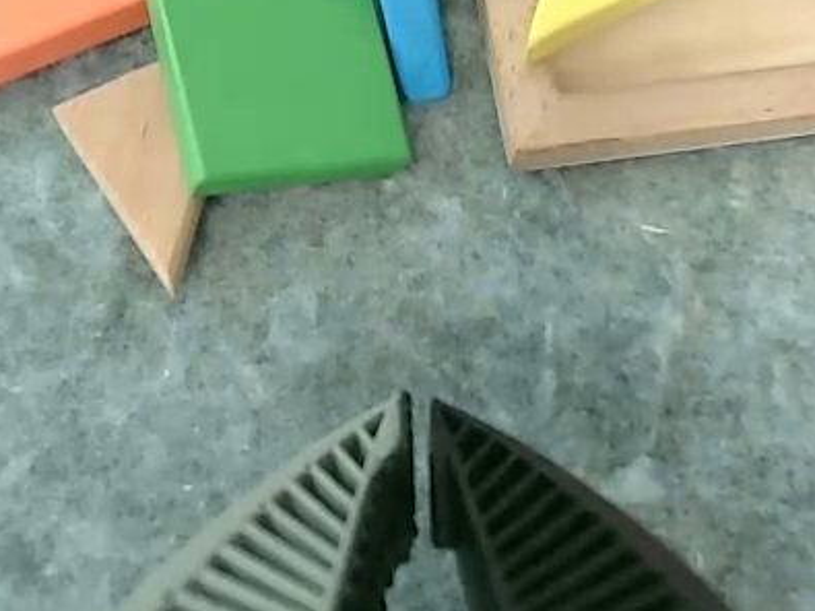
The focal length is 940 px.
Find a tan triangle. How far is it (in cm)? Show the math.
Pixel: (118, 129)
Edges: (104, 85), (188, 253)
Size in the image = sqrt((188 - 104)^2 + (253 - 85)^2) = 188 px
Real size ≈ 3.1 cm
Distance = focal length * real size / size in the image = 940 * 3.1 / 188 = 15.5 cm
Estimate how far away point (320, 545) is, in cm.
10.0
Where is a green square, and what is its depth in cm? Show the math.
Pixel: (269, 46)
Edges: (168, 80), (385, 55)
Size in the image = sqrt((385 - 168)^2 + (80 - 55)^2) = 218 px
Real size ≈ 3.5 cm
Distance = focal length * real size / size in the image = 940 * 3.5 / 218 = 15.1 cm
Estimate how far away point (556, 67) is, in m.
0.164
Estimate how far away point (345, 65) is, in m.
0.155
